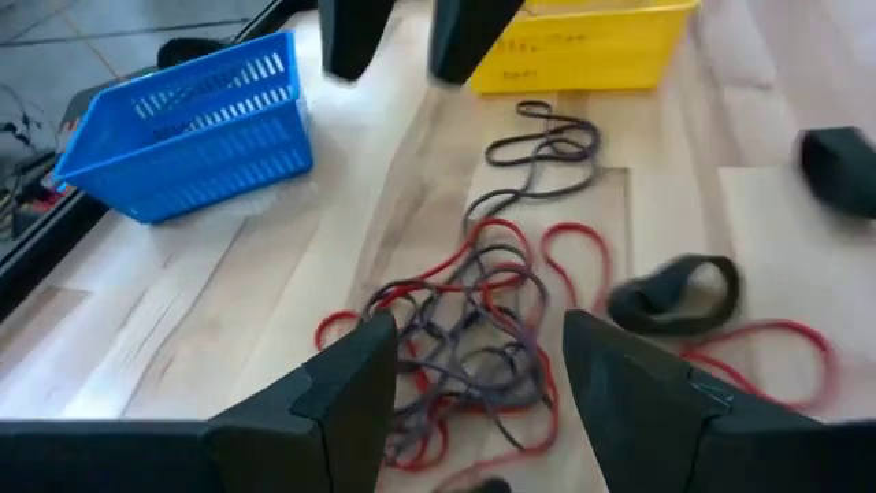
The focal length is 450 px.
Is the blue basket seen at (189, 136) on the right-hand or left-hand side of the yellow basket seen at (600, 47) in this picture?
Left
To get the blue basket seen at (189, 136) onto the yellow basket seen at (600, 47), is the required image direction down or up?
Up
